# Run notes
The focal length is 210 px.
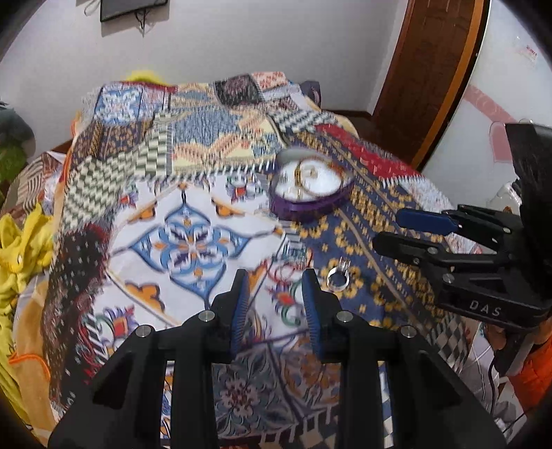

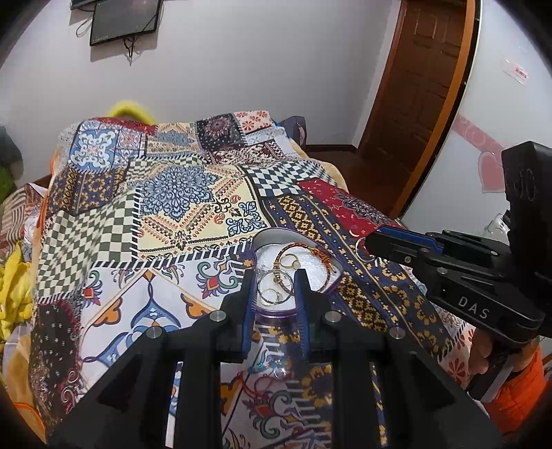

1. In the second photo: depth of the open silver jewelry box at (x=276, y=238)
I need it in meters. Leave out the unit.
0.236
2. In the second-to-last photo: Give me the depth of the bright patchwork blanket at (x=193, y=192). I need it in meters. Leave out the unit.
0.240
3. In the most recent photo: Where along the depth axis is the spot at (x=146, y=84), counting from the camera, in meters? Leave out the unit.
0.872
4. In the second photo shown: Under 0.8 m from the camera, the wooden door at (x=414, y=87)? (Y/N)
N
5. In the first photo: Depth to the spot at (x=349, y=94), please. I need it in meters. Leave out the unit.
1.697
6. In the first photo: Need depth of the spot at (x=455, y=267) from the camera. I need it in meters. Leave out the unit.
0.090
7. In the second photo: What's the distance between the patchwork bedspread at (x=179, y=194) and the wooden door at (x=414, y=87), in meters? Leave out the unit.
1.996
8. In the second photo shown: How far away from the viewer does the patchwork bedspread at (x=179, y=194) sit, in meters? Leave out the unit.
0.283
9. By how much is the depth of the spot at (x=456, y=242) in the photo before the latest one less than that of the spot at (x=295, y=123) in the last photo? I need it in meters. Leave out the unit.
1.148
